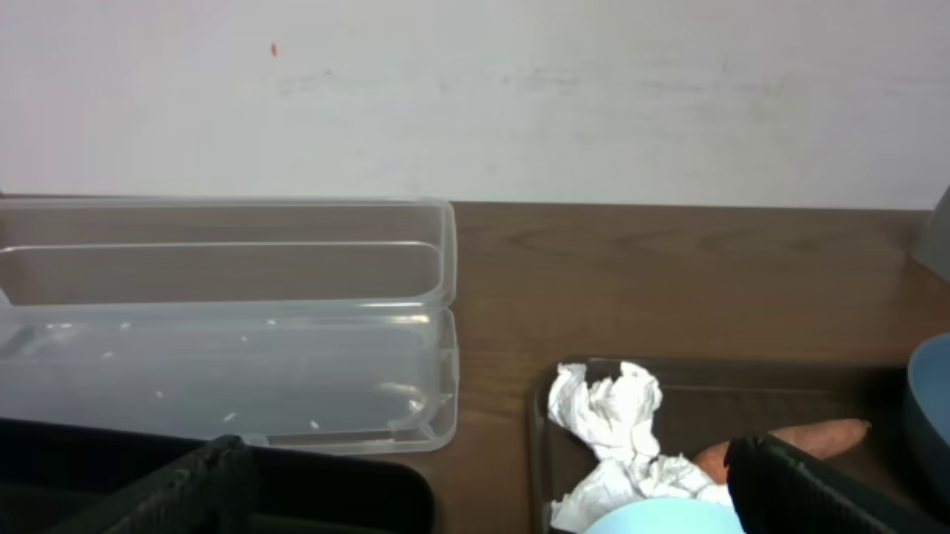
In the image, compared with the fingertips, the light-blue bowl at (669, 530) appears lower.
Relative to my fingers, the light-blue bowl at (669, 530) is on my right.
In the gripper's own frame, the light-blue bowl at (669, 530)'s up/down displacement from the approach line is 4.4 in down.
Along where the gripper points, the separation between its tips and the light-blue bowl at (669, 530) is 2.8 in.
